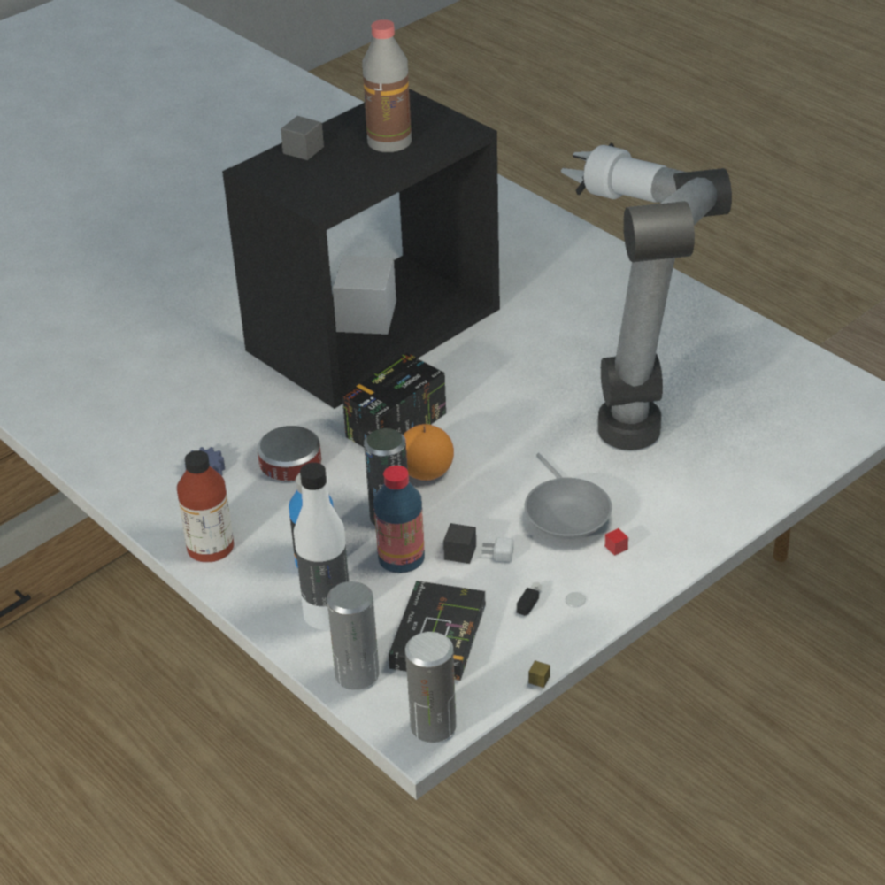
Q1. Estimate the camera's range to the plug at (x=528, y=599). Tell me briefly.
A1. 2.20 m, roughly.

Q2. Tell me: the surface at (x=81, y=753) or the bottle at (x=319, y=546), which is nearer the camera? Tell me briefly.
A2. The bottle at (x=319, y=546) sits closer.

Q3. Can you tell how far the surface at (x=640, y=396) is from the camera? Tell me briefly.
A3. Maybe 2.38 m.

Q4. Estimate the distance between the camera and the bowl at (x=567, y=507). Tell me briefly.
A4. Roughly 2.34 m.

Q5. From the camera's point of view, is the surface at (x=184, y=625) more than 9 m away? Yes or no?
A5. No.

